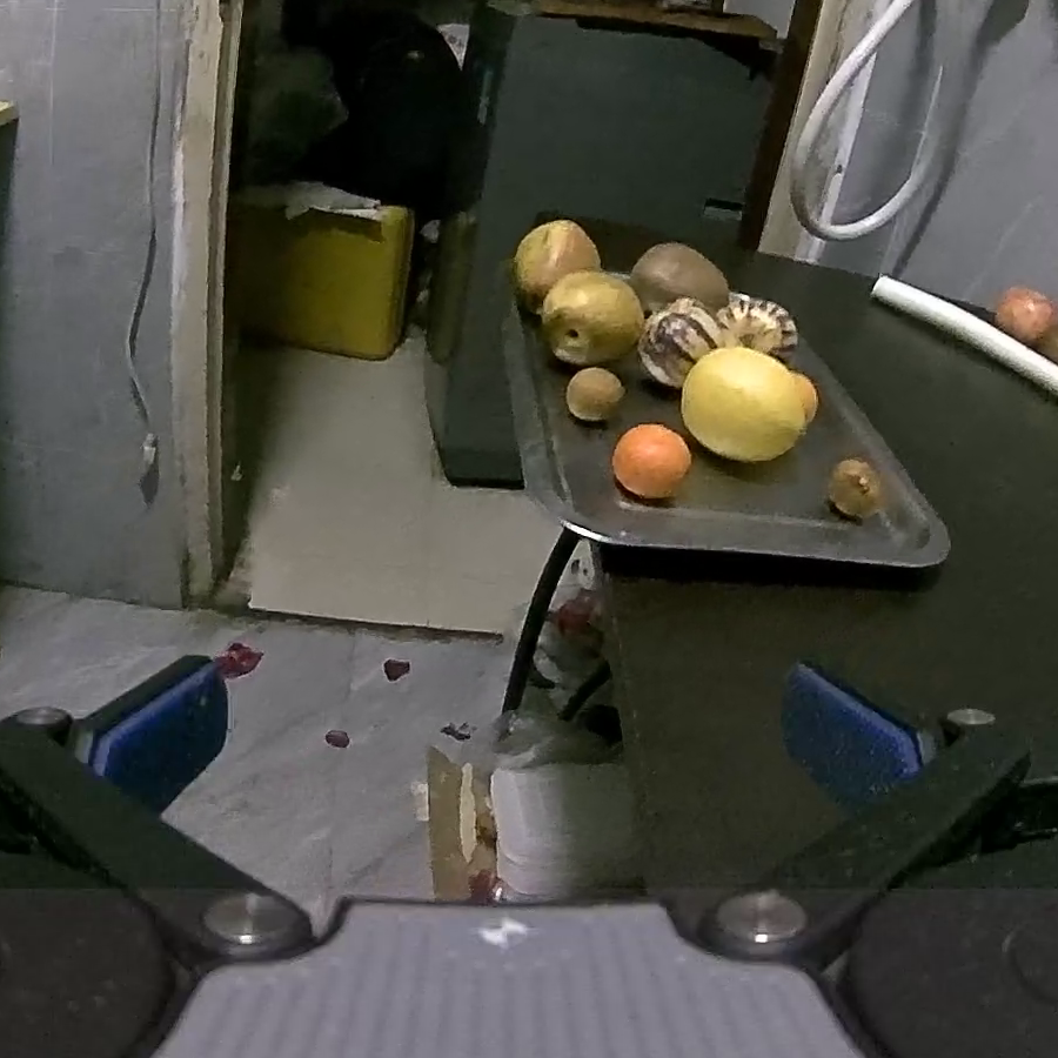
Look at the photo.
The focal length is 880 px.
To move the big yellow citrus at (742, 404) closer to the middle of the picture, which way would it have to go, left or right?
left
If the box drawn around the big yellow citrus at (742, 404) is expanded until it covers the red fruit at (1024, 314) too, which vertical edge of the box stays where it was, the left or right one?
left
Rebuilding this photo as paper cutout layers, should the big yellow citrus at (742, 404) be placed in front of the red fruit at (1024, 314)?
yes
